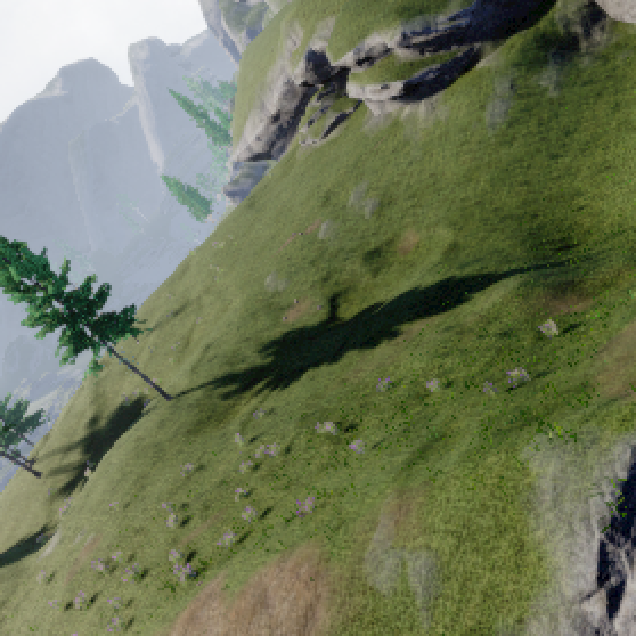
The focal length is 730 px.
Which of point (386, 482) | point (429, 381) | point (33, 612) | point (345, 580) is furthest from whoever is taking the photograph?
point (33, 612)

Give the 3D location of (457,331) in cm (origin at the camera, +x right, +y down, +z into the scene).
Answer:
(565, 46, 2952)

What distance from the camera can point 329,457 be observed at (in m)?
26.2

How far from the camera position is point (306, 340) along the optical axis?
1524 inches

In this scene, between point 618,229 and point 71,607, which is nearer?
point 618,229

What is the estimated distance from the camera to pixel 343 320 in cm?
3861

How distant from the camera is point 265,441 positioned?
105 ft

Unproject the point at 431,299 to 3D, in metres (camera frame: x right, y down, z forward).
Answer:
(5.26, -0.94, 33.39)

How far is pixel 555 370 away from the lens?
22.1m

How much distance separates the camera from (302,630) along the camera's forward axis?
19.3 meters

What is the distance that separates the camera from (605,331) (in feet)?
74.3

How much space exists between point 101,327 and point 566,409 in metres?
27.7

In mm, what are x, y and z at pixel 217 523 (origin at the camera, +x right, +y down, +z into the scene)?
(-3855, 7836, 29023)

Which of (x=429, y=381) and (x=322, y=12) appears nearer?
(x=429, y=381)

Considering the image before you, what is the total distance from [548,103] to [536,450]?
1082 inches

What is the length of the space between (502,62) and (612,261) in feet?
60.1

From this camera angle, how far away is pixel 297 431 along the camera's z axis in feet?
100

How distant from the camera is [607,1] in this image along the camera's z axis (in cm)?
3895

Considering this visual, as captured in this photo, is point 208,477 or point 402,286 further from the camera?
point 402,286

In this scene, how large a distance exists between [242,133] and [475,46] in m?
29.9

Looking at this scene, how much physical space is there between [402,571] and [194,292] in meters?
40.3

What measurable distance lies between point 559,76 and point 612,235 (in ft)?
43.3

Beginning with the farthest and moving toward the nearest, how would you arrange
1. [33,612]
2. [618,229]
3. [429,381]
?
[33,612]
[618,229]
[429,381]
